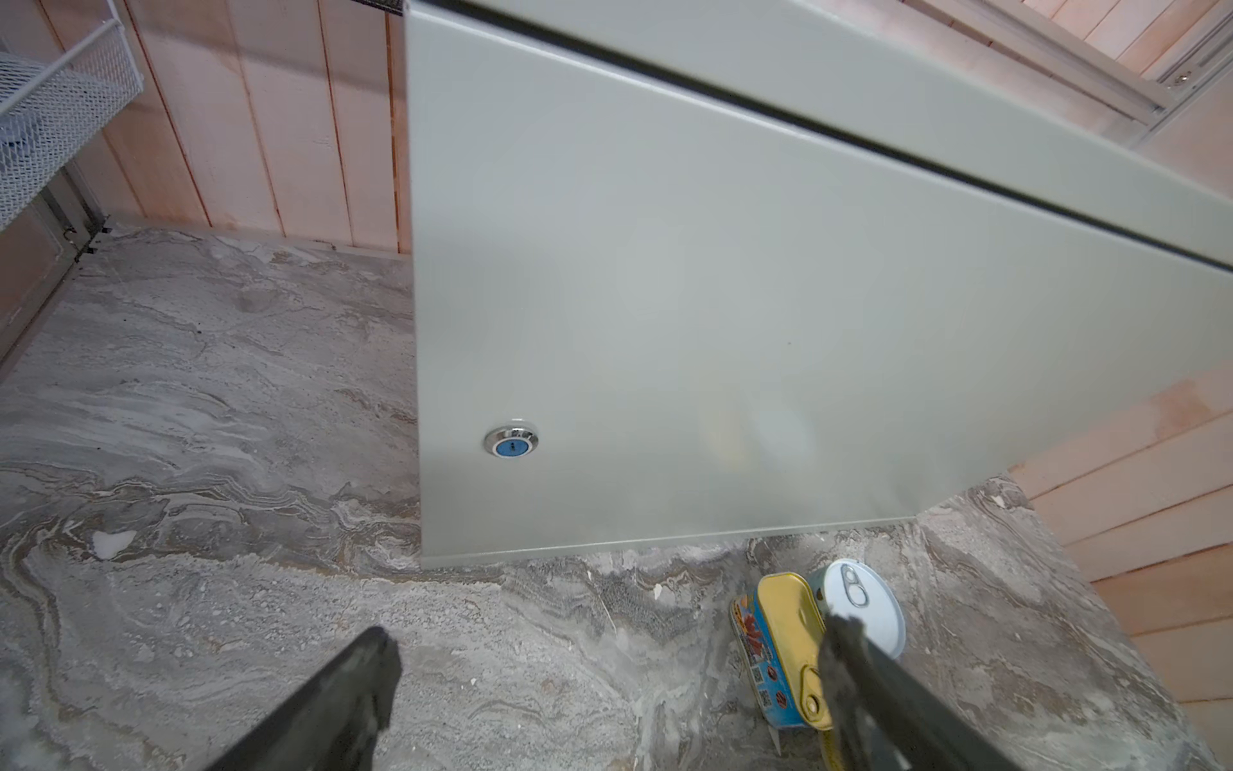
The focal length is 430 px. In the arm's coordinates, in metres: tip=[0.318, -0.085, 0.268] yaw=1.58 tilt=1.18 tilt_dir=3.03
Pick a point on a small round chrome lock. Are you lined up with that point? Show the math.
Small round chrome lock: at (510, 443)
Going straight down, the gripper lands at: (488, 743)
Error right in the picture ≈ -0.021 m (measured in the arm's xy plane; from this camera angle, the point appears right of the landing spot)
Error up in the picture ≈ 0.099 m
Picture right, in the arm's axes = (cos(yaw), sin(yaw)) = (cos(1.58), sin(1.58)) = (-0.009, 1.000)
Picture up, in the arm's axes = (-sin(yaw), cos(yaw)) = (-1.000, -0.009)
Move = error right · picture right + error up · picture up = -0.021 · (-0.009, 1.000) + 0.099 · (-1.000, -0.009) = (-0.099, -0.022) m
Target = tip + move = (0.318, -0.085) + (-0.099, -0.022) = (0.219, -0.107) m
Length of the move = √((-0.099)² + (-0.022)²) = 0.101 m
Lined up (within 0.02 m)? 0.101 ≥ 0.02, so no
